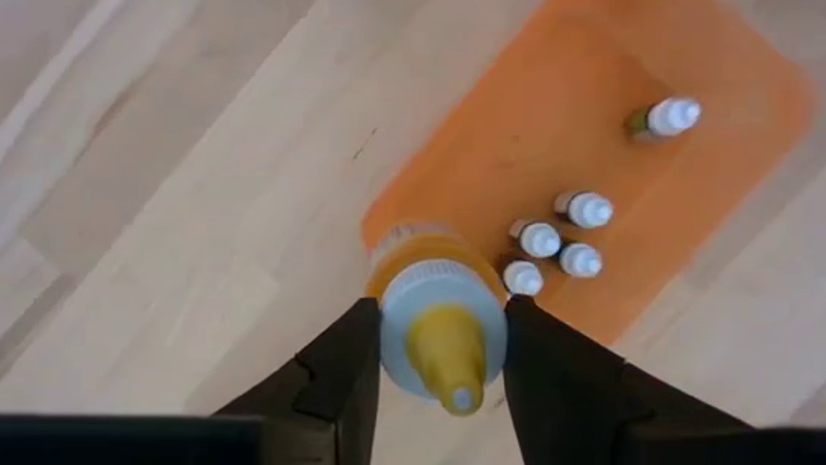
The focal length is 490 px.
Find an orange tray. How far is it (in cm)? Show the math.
Position in the image: (630, 40)
Edges: (490, 69), (694, 249)
Size in pixels = sqrt((694 - 490)**2 + (249 - 69)**2) = 272 px
True size ~ 15.9 cm
Depth = focal length * true size / size in pixels = 490 * 15.9 / 272 = 28.6 cm
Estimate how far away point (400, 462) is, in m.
0.300
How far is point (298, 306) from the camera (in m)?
0.290
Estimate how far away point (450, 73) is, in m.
0.277
